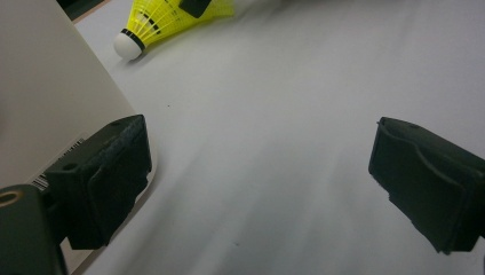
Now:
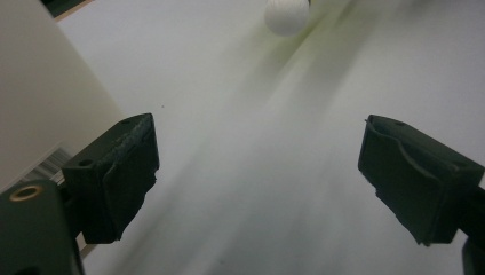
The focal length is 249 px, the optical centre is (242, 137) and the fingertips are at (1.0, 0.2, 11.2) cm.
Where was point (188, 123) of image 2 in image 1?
[193, 120]
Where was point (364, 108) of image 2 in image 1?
[371, 108]
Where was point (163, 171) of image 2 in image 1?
[167, 169]
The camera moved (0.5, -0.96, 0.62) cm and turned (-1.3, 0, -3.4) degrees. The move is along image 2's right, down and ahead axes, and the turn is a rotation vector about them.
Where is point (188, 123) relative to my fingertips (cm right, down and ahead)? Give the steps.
Same point in image 1: (193, 120)
Lens distortion: small
With the camera's turn undone = (193, 120) rotated by (1.3, 0, 3.4) degrees = (194, 111)
Disparity in y = 111 - 123 = -12 px
Pixels from centre = 111 - 137 = -26 px
Depth = (focal length * move down - pixels from centre * move ahead) / disparity = (249 * (-0.96) - (-26) * 0.62) / (-12) = (-239.04 - (-16.12)) / (-12) = -222.92 / (-12) = 18.6 cm
Right of the camera = (x - centre x) * depth / focal length = (188 - 242) * 18.6 / 249 = -4.0 cm
Down from the camera = (y - centre y) * depth / focal length = (123 - 137) * 18.6 / 249 = -1.0 cm
Offset = (right, down, depth) - fingertips = (-4.0, -1.0, 18.6) - (1.0, 0.2, 11.2) = (-5.0, -1.2, 7.4) cm
Is that point where the fingertips would close? no
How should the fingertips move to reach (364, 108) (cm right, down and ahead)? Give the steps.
Same point in image 1: (371, 108)
Lens distortion: small
With the camera's turn undone = (371, 108) rotated by (1.3, 0, 3.4) degrees = (373, 110)
Disparity in x = 373 - 364 = 9 px, too small to triangulate
Estimated depth ≈ 15.7 cm
Right of the camera = (x - centre x) * depth / focal length = (364 - 242) * 15.7 / 249 = 7.7 cm
Down from the camera = (y - centre y) * depth / focal length = (108 - 137) * 15.7 / 249 = -1.8 cm
Offset = (right, down, depth) - fingertips = (7.7, -1.8, 15.7) - (1.0, 0.2, 11.2) = (6.7, -2.0, 4.5) cm
Is that point where the fingertips would close? no
